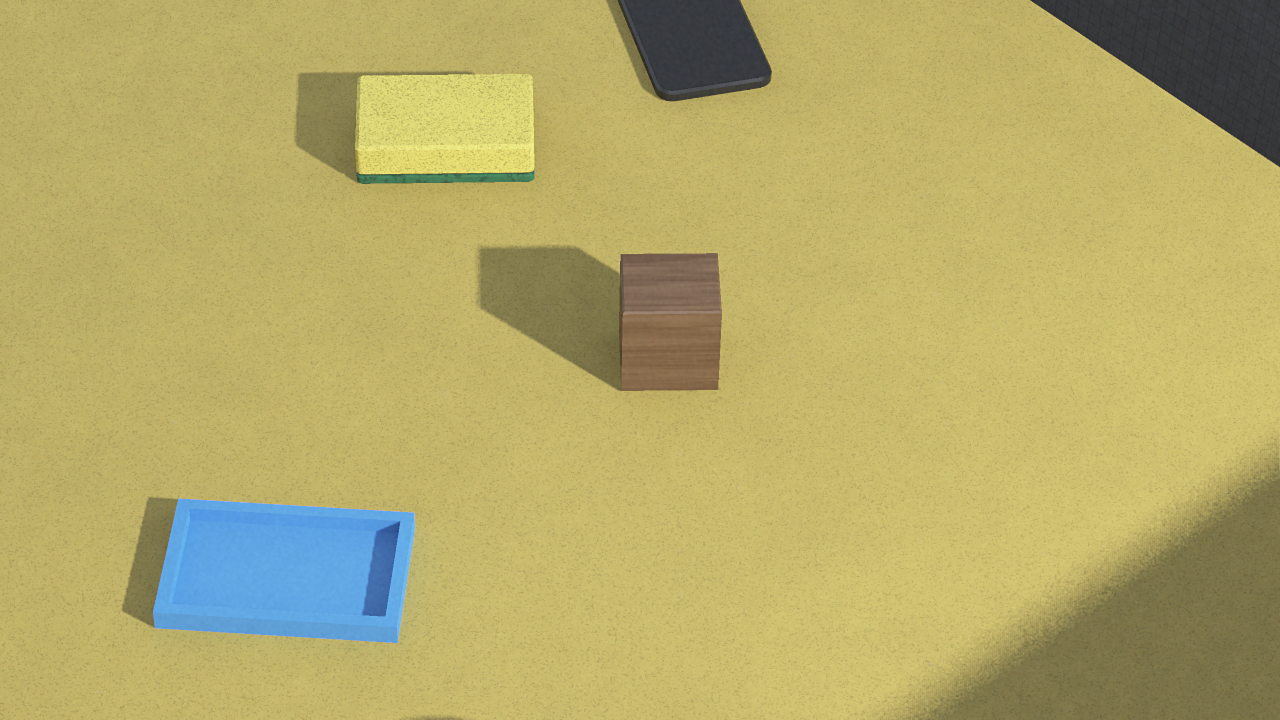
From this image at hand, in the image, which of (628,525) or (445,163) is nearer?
(628,525)

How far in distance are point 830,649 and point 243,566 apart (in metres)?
0.291

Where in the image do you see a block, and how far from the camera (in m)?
(669, 321), 1.668 m

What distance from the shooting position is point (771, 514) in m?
1.644

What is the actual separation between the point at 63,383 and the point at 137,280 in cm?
8.4

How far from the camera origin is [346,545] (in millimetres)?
1620

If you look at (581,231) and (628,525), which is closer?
(628,525)

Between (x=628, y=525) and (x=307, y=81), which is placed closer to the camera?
(x=628, y=525)

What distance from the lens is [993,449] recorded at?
1.679m

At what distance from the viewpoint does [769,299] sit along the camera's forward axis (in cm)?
175.5

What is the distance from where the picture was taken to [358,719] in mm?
1546

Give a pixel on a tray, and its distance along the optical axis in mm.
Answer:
[285,570], 1607 mm

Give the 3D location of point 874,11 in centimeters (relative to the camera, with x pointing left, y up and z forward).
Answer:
(-13.8, 20.6, 193.2)

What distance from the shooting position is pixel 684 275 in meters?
1.684

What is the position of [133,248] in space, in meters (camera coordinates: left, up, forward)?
(0.275, 0.060, 1.775)

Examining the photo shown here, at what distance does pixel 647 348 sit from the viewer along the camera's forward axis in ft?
5.517

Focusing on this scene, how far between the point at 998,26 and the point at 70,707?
709 millimetres

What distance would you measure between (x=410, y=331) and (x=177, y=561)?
0.668 feet

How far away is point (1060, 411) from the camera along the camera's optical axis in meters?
1.699
